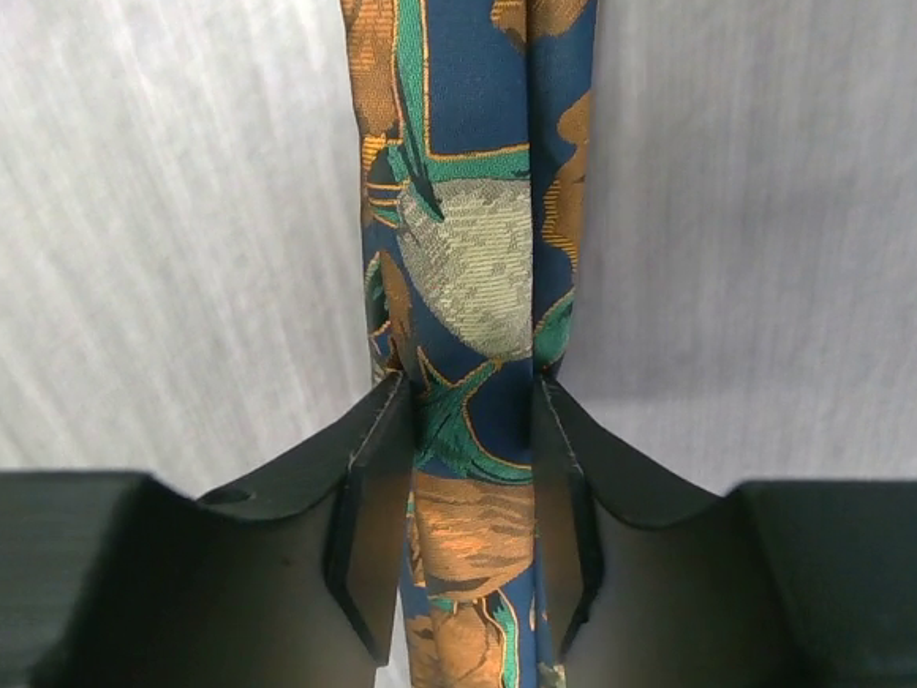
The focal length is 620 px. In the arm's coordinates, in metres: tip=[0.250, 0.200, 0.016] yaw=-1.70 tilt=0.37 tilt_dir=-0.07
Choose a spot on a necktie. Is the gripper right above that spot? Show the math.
Necktie: pixel (470, 29)
Going straight down, the gripper lands at: (469, 388)
Offset right in the image: about 0.001 m
Offset up in the image: about 0.081 m
Image right, in the arm's axes = (cos(yaw), sin(yaw)) = (cos(-1.70), sin(-1.70)) = (-0.129, -0.992)
Image up, in the arm's axes = (-sin(yaw), cos(yaw)) = (0.992, -0.129)
Move = offset right * image right + offset up * image up = 0.001 * (-0.129, -0.992) + 0.081 * (0.992, -0.129) = (0.080, -0.011) m
Goal = tip + move = (0.250, 0.200) + (0.080, -0.011) = (0.330, 0.189) m
Distance to move = sqrt(0.080^2 + (-0.011)^2) = 0.081 m
Lined up (within 0.02 m)? 0.081 >= 0.02, so no
